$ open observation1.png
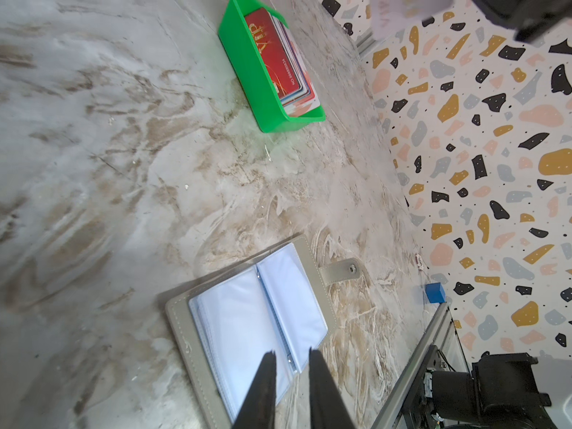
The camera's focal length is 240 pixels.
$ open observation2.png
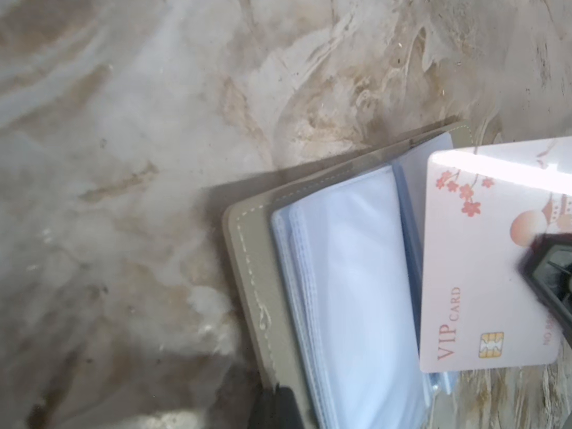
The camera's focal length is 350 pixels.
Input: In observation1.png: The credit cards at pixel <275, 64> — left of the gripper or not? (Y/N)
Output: Y.
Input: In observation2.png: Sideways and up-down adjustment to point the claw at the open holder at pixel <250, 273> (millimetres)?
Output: Go 5 mm left and 32 mm up.
